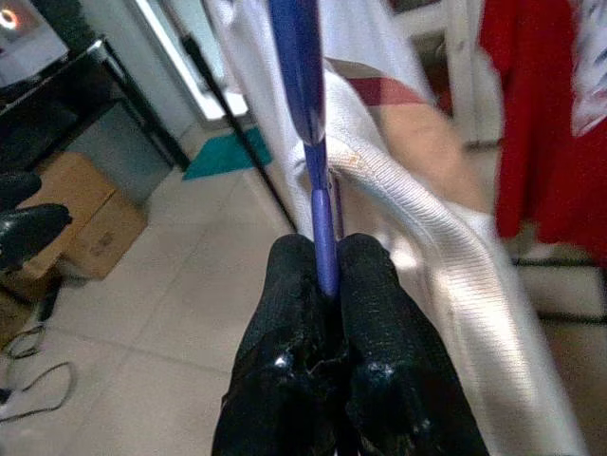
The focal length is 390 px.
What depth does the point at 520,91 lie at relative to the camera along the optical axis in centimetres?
58.7

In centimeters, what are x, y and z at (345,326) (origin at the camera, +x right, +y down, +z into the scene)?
(0.7, 1.8, 6.6)

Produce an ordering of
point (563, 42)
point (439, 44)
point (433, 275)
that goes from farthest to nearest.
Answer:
point (439, 44) → point (563, 42) → point (433, 275)

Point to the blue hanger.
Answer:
(302, 85)

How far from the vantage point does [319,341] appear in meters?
0.063

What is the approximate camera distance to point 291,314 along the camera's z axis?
0.213ft

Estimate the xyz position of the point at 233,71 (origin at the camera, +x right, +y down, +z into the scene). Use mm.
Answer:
(-131, -278, 716)

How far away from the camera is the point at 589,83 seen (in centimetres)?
49.7

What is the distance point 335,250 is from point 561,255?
1030 mm

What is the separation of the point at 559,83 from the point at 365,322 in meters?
0.613

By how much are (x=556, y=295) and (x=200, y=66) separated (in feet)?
2.926

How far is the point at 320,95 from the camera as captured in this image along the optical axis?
0.073 meters

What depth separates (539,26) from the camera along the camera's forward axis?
51.8cm

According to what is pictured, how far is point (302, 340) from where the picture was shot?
0.061 meters

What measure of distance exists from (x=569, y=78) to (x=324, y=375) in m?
0.613

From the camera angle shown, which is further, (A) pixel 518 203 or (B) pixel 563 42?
(A) pixel 518 203

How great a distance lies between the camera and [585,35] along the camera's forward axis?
1.553ft

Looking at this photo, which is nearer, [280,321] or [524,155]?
[280,321]
